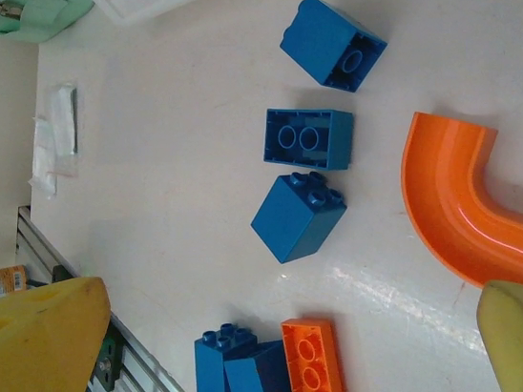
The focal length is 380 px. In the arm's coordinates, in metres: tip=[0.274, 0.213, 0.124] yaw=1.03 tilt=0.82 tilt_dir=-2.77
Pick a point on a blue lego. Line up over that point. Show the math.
Blue lego: at (331, 46)
Spot straight below the gripper: (431, 240)
Gap right in the image ≈ -0.044 m
Gap up in the image ≈ 0.091 m
Image right, in the arm's axes = (cos(yaw), sin(yaw)) = (cos(1.03), sin(1.03)) = (0.515, 0.857)
Image up, in the arm's axes = (-sin(yaw), cos(yaw)) = (-0.857, 0.515)
Move = gap right · image right + gap up · image up = -0.044 · (0.515, 0.857) + 0.091 · (-0.857, 0.515) = (-0.101, 0.009) m
New position = tip + move = (0.274, 0.213) + (-0.101, 0.009) = (0.173, 0.222) m
Length of the move = √((-0.101)² + 0.009²) = 0.101 m
Lined up already (within 0.02 m)? 0.101 ≥ 0.02, so no
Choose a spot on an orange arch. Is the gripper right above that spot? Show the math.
Orange arch: at (486, 241)
Spot straight below the gripper: (431, 240)
Gap right in the image ≈ 0.020 m
Gap up in the image ≈ 0.002 m
Image right, in the arm's axes = (cos(yaw), sin(yaw)) = (cos(1.03), sin(1.03)) = (0.515, 0.857)
Image up, in the arm's axes = (-sin(yaw), cos(yaw)) = (-0.857, 0.515)
Move = gap right · image right + gap up · image up = 0.020 · (0.515, 0.857) + 0.002 · (-0.857, 0.515) = (0.009, 0.018) m
New position = tip + move = (0.274, 0.213) + (0.009, 0.018) = (0.283, 0.231) m
Length of the move = √(0.009² + 0.018²) = 0.02012 m
Lined up (within 0.02 m)? 0.02012 ≥ 0.02, so no
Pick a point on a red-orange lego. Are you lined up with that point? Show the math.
Red-orange lego: at (310, 346)
Spot straight below the gripper: (431, 240)
Gap right in the image ≈ -0.077 m
Gap up in the image ≈ -0.076 m
Image right, in the arm's axes = (cos(yaw), sin(yaw)) = (cos(1.03), sin(1.03)) = (0.515, 0.857)
Image up, in the arm's axes = (-sin(yaw), cos(yaw)) = (-0.857, 0.515)
Move = gap right · image right + gap up · image up = -0.077 · (0.515, 0.857) + (-0.076) · (-0.857, 0.515) = (0.025, -0.105) m
New position = tip + move = (0.274, 0.213) + (0.025, -0.105) = (0.299, 0.108) m
Length of the move = √(0.025² + (-0.105)²) = 0.108 m
Lined up (within 0.02 m)? 0.108 ≥ 0.02, so no
